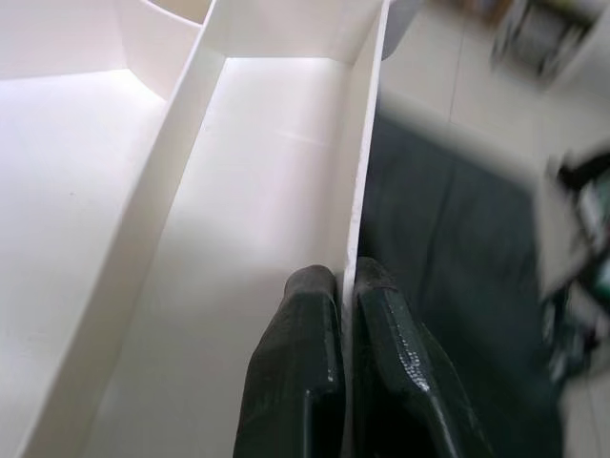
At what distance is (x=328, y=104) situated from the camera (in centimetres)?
19.6

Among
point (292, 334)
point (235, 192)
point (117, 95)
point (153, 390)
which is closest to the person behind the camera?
point (292, 334)

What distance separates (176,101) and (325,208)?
0.073m

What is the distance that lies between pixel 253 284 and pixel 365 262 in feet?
0.194

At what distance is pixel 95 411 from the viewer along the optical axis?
0.111 m

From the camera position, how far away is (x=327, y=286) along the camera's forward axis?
0.080 metres

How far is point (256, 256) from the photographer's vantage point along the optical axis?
145 mm

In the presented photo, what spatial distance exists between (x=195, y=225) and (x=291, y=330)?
0.094 metres

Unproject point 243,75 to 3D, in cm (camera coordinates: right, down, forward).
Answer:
(-3.3, -7.8, 19.9)

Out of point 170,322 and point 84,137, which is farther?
point 84,137

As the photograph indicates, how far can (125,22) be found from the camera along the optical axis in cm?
19.9

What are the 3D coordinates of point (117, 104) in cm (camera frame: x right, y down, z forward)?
(-10.2, -6.6, 20.8)

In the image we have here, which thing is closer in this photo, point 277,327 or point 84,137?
point 277,327

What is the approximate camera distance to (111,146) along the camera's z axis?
7.68 inches

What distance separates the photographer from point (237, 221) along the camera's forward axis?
6.00 inches

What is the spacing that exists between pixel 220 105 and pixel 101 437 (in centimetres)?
14.2

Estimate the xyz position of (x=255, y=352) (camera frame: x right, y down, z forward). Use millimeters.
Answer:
(-9, 21, 67)

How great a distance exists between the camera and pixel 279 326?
69 mm

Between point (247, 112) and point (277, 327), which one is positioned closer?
point (277, 327)

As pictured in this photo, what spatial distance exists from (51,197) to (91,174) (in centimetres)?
2.0

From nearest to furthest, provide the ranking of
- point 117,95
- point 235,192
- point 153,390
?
point 153,390 < point 235,192 < point 117,95

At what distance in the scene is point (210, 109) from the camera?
184 mm

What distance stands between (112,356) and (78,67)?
0.169m
